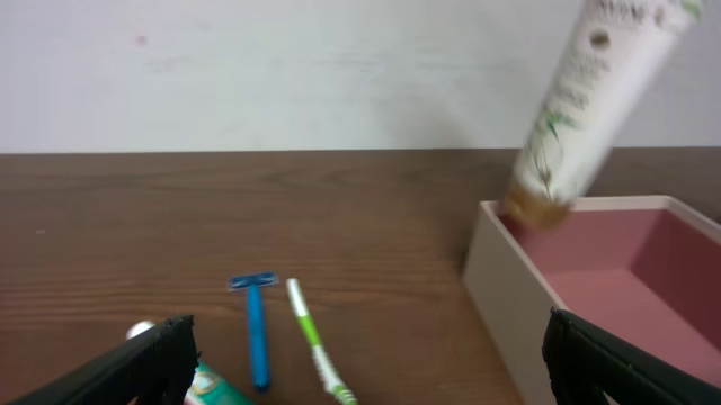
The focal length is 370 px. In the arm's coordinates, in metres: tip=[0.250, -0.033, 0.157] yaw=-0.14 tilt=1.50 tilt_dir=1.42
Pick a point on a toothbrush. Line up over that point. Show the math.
Toothbrush: pixel (336, 388)
Spot straight below the gripper: below the image
Gap right in the image ≈ -0.006 m
Gap up in the image ≈ 0.084 m
Image right, in the arm's axes = (cos(yaw), sin(yaw)) = (cos(-0.14), sin(-0.14)) = (0.990, -0.140)
Image up, in the arm's axes = (-sin(yaw), cos(yaw)) = (0.140, 0.990)
Move = gap right · image right + gap up · image up = -0.006 · (0.990, -0.140) + 0.084 · (0.140, 0.990) = (0.006, 0.084) m
New position = tip + move = (0.250, -0.033) + (0.006, 0.084) = (0.256, 0.051) m
Length of the move = √(0.006² + 0.084²) = 0.084 m
Lined up before the move (within 0.02 m)? 0.084 ≥ 0.02, so no
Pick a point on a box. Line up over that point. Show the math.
Box: pixel (622, 268)
Spot straight below the gripper: below the image
Gap right in the image ≈ 0.286 m
Gap up in the image ≈ 0.230 m
Image right, in the arm's axes = (cos(yaw), sin(yaw)) = (cos(-0.14), sin(-0.14)) = (0.990, -0.140)
Image up, in the arm's axes = (-sin(yaw), cos(yaw)) = (0.140, 0.990)
Move = gap right · image right + gap up · image up = 0.286 · (0.990, -0.140) + 0.230 · (0.140, 0.990) = (0.315, 0.188) m
New position = tip + move = (0.250, -0.033) + (0.315, 0.188) = (0.565, 0.155) m
Length of the move = √(0.315² + 0.188²) = 0.367 m
Lined up before the move (within 0.02 m)? 0.367 ≥ 0.02, so no
